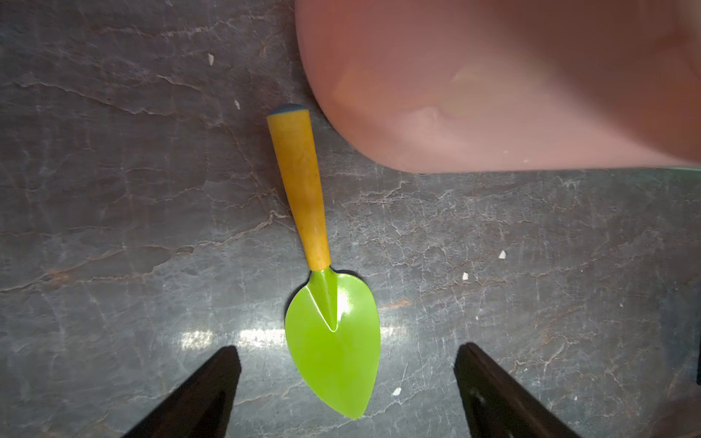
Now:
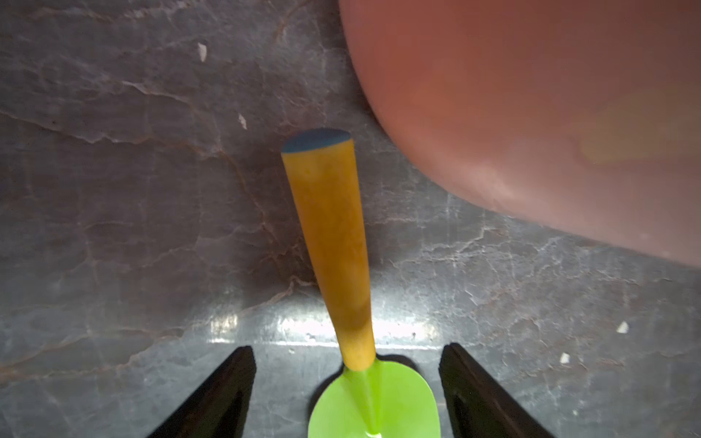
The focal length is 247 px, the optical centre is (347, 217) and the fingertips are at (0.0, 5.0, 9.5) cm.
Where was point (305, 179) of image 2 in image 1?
[281, 130]
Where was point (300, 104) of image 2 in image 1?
[275, 95]
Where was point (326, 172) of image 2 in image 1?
[293, 125]
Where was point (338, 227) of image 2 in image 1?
[301, 161]
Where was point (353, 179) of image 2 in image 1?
[309, 133]
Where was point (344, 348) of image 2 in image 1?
[308, 253]
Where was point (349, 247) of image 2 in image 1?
[309, 175]
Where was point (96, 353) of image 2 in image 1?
[128, 264]
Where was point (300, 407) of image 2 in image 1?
[279, 309]
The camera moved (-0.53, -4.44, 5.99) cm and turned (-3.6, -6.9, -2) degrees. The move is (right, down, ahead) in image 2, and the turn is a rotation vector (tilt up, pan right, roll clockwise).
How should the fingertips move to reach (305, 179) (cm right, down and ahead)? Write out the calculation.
Same point in image 1: (281, 130)
Lens distortion: small, but non-square pixels can throw off triangulation
Depth by eye ≈ 8.0 cm
Right of the camera = (x - centre x) * depth / focal length = (305 - 347) * 8.0 / 247 = -1.4 cm
Down from the camera = (y - centre y) * depth / focal length = (179 - 217) * 8.0 / 247 = -1.2 cm
From the fingertips = (right, down, depth) - fingertips = (-1.4, -1.2, 8.0) - (0.0, 5.0, 9.5) = (-1.4, -6.2, -1.5) cm
Would the fingertips close on that exact spot? no
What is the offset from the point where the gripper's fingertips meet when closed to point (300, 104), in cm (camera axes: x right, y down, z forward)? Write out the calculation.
Same point in image 1: (275, 95)
Lens distortion: small, but non-square pixels can throw off triangulation
Depth by eye ≈ 11.1 cm
Right of the camera ≈ -2.1 cm
Down from the camera ≈ -4.8 cm
From the fingertips = (right, down, depth) - fingertips = (-2.1, -4.8, 11.1) - (0.0, 5.0, 9.5) = (-2.1, -9.8, 1.6) cm
Would the fingertips close on that exact spot? no
